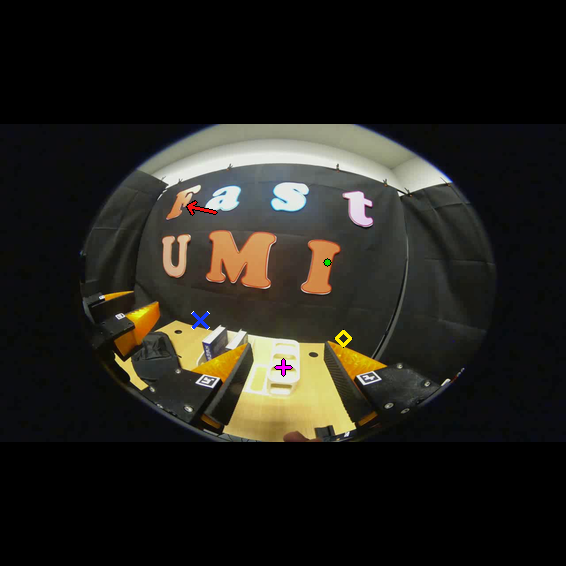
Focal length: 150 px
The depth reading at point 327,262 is 65.8 cm.
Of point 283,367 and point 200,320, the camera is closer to point 283,367.
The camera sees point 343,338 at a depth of 79.8 cm.
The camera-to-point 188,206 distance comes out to 61.4 cm.
